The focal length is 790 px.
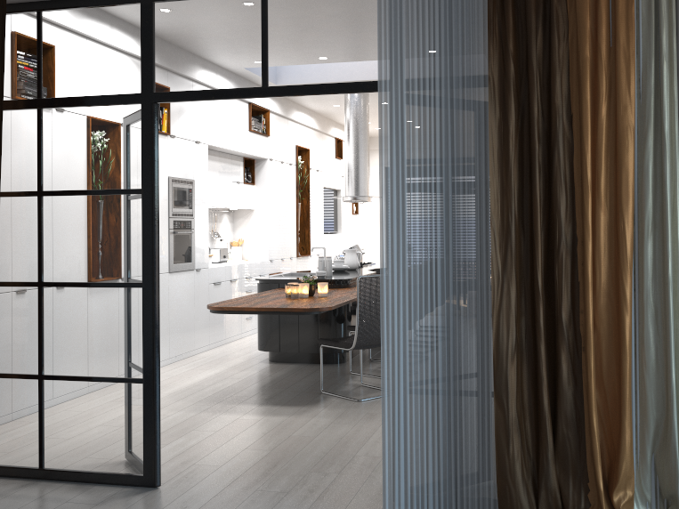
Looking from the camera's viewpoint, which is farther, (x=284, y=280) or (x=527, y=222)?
(x=284, y=280)

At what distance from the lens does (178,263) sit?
851 cm

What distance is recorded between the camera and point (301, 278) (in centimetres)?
706

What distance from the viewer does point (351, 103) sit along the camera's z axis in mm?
10770

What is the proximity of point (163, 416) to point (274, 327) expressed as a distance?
2.30m

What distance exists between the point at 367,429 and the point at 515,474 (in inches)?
87.2

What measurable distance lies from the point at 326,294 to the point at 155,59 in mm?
3187

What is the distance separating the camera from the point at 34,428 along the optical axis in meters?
4.58

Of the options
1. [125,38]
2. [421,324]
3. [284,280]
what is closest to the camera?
[421,324]

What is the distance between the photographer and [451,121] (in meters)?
3.65

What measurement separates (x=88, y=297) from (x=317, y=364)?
13.2 feet

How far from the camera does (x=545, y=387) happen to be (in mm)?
3430

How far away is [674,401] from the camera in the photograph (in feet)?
10.9

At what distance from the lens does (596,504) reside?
3415mm

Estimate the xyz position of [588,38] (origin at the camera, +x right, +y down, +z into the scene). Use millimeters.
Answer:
(1097, -950, 3396)

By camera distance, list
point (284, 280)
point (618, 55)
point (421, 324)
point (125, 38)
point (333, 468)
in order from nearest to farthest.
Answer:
1. point (618, 55)
2. point (421, 324)
3. point (125, 38)
4. point (333, 468)
5. point (284, 280)

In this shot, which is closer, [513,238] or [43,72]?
[513,238]

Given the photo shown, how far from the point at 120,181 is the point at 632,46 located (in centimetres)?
274

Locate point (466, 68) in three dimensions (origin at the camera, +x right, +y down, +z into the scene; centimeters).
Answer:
(59, -86, 360)

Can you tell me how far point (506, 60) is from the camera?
345cm

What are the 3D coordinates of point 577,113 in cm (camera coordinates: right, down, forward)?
(106, -63, 346)

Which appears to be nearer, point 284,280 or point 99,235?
point 99,235

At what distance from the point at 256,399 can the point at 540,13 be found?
4166 millimetres
